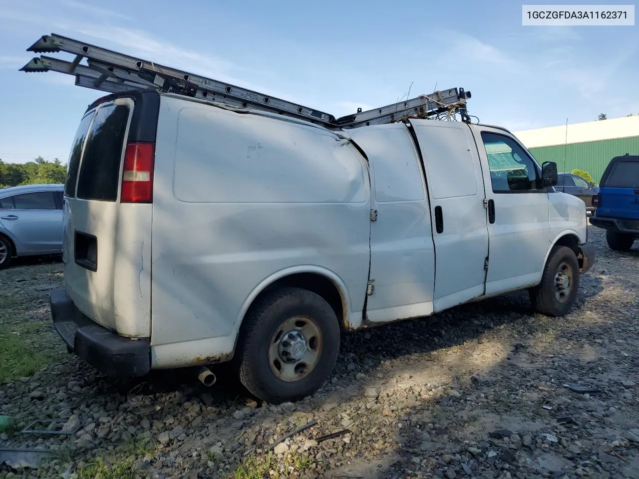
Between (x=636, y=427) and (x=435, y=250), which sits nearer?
(x=636, y=427)

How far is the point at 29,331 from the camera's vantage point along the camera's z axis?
510 cm

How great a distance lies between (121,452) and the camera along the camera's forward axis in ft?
9.21

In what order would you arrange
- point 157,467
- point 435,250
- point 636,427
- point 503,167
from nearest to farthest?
point 157,467 → point 636,427 → point 435,250 → point 503,167

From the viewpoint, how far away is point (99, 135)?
10.5 feet

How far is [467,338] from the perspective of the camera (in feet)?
16.2

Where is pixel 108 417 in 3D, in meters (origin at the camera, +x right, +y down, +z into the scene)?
(-1.38, 1.17, 3.17)

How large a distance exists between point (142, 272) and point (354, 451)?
1.59 m

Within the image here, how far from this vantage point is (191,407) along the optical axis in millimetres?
3342

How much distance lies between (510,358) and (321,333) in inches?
78.8

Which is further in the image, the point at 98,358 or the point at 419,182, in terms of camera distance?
the point at 419,182

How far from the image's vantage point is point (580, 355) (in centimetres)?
443

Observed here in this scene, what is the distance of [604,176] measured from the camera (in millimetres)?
10414

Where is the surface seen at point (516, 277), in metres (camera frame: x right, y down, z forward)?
(2.05, 0.40, 5.03)

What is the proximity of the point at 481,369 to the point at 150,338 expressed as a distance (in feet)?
8.96

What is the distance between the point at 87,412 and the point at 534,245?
4.44m

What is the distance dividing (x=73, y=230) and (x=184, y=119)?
120 cm

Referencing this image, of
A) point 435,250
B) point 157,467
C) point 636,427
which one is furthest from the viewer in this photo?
point 435,250

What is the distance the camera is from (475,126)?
4875mm

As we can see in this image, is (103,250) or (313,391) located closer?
(103,250)

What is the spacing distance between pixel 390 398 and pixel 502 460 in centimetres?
93

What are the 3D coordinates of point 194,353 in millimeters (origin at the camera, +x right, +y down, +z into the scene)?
(-756, 692, 2943)

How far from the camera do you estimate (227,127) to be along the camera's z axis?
3109mm
